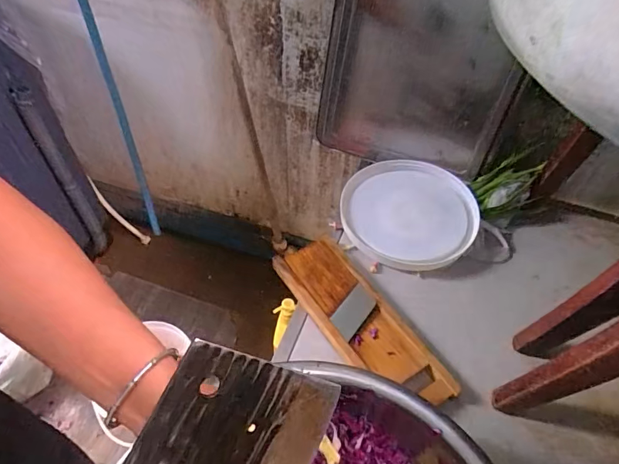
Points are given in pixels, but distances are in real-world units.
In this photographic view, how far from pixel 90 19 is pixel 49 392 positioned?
2.961 ft

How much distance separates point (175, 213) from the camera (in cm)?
133.0

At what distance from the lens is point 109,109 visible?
1.110 m

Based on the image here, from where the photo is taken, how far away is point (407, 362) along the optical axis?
552 mm

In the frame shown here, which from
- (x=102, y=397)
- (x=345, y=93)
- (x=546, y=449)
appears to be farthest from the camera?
(x=345, y=93)

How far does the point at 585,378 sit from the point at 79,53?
1164 mm

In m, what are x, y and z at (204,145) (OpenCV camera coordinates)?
(-0.271, -0.222, 1.074)

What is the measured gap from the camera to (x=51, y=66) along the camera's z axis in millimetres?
1029

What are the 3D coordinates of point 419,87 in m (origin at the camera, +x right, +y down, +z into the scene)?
(0.209, -0.274, 0.790)

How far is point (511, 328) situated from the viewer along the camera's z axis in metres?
0.596

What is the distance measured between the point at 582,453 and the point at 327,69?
0.722 metres

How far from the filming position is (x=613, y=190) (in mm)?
753

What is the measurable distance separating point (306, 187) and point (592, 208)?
603 mm

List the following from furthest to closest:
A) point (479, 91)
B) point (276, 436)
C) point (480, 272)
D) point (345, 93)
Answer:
point (345, 93) → point (479, 91) → point (480, 272) → point (276, 436)

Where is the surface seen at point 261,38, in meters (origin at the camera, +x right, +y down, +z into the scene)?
(-0.092, -0.372, 0.801)

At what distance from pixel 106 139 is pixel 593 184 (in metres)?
1.207

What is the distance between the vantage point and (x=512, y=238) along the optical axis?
0.716m

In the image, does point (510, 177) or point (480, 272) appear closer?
point (480, 272)

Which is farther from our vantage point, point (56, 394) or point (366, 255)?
point (56, 394)

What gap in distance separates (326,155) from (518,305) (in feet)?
1.681

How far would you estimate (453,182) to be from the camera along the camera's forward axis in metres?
0.729

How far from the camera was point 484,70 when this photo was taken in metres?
0.708

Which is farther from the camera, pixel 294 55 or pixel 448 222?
pixel 294 55
